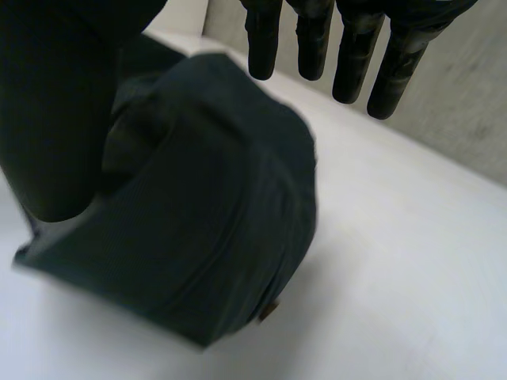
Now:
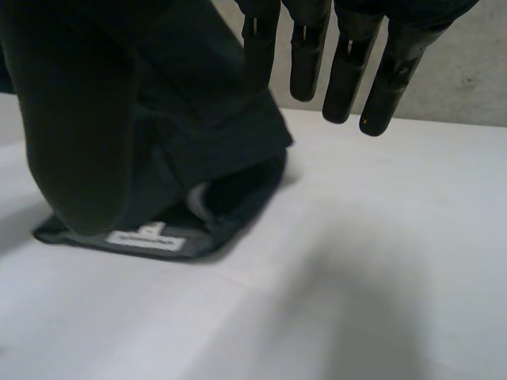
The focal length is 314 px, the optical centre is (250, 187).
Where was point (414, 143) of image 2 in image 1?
[412, 164]
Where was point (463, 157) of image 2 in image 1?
[446, 191]
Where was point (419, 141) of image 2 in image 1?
[417, 164]
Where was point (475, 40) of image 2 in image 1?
[503, 96]
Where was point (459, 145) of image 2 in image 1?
[448, 181]
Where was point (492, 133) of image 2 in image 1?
[480, 183]
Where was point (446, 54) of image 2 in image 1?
[474, 98]
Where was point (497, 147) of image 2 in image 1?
[478, 195]
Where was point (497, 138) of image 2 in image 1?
[482, 188]
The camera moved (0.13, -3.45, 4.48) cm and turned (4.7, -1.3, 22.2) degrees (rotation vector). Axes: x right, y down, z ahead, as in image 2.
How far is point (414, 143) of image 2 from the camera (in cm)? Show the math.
Same point in image 1: (412, 164)
Lens distortion: small
With the camera's turn undone = (412, 164) rotated by (-4.7, 1.3, -22.2) degrees = (403, 128)
Parallax in y = 128 − 143 = -15 px
Pixels from centre = 128 − 187 = -59 px
Depth = (focal length × move down − pixels from centre × move ahead) ÷ parallax = (314 × (-3.45) − (-59) × 4.48) ÷ (-15) = (-1083.3 − (-264.32)) ÷ (-15) = -818.98 ÷ (-15) = 54.6 cm
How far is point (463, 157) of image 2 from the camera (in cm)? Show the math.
Same point in image 1: (446, 191)
Lens distortion: small
With the camera's turn undone = (446, 191) rotated by (-4.7, 1.3, -22.2) degrees = (446, 140)
Parallax in x = 446 − 463 = -17 px
Pixels from centre = 446 − 250 = 196 px
Depth = (focal length × move right − pixels from centre × move ahead) ÷ parallax = (314 × 0.13 − 196 × 4.48) ÷ (-17) = (40.82 − 878.08) ÷ (-17) = -837.26 ÷ (-17) = 49.3 cm
